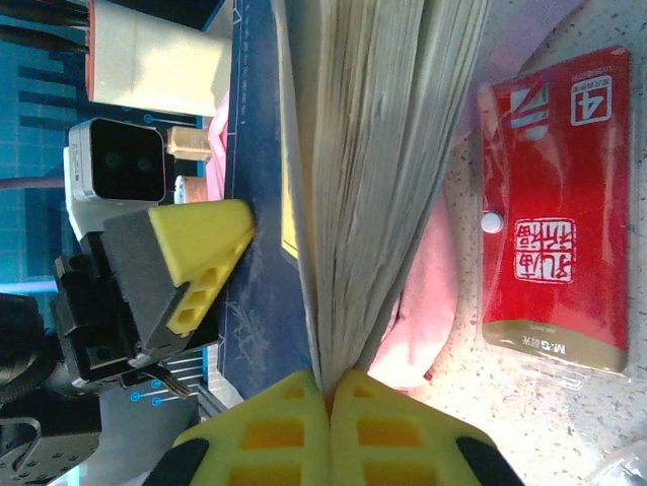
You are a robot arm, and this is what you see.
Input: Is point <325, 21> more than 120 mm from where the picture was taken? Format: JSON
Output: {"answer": false}
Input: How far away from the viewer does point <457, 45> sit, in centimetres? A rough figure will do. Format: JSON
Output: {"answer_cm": 8}
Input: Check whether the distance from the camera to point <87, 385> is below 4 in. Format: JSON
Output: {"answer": false}
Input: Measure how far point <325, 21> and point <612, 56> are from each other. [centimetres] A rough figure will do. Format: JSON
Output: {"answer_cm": 19}
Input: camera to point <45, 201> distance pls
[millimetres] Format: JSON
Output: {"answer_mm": 709}
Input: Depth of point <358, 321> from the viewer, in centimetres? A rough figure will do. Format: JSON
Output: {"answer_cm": 9}
